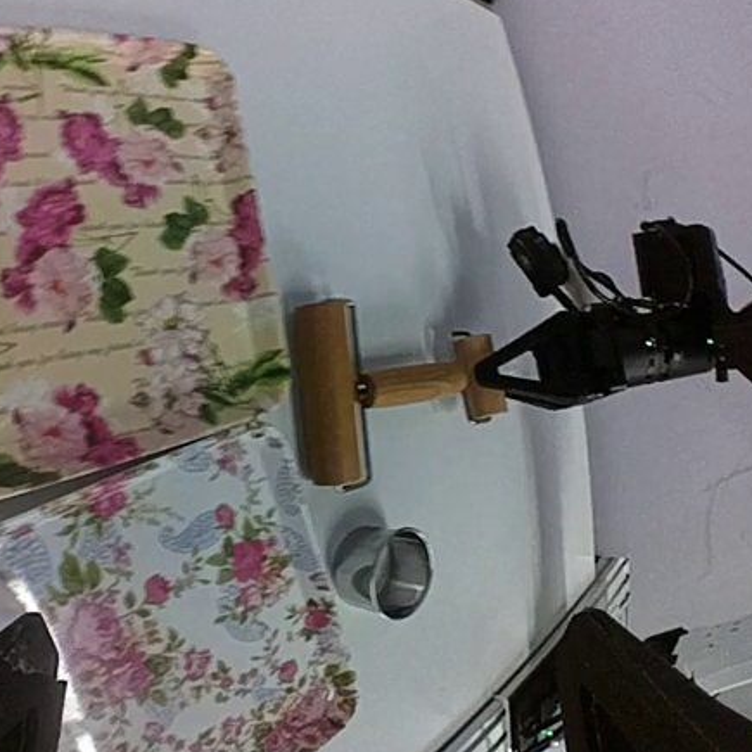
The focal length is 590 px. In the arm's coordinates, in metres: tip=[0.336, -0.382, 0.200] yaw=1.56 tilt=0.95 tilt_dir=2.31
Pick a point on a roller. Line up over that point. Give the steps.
Roller: pixel (337, 391)
Where the gripper would land: (14, 522)
Error right in the picture ≈ 0.172 m
Error up in the picture ≈ 0.065 m
Picture right, in the arm's axes = (cos(yaw), sin(yaw)) = (cos(1.56), sin(1.56)) = (0.011, 1.000)
Picture up, in the arm's axes = (-sin(yaw), cos(yaw)) = (-1.000, 0.011)
Move = error right · picture right + error up · picture up = 0.172 · (0.011, 1.000) + 0.065 · (-1.000, 0.011) = (-0.063, 0.173) m
Goal = tip + move = (0.336, -0.382) + (-0.063, 0.173) = (0.273, -0.209) m
Distance to move = √((-0.063)² + 0.173²) = 0.184 m
Lined up already (within 0.02 m)? 0.184 ≥ 0.02, so no
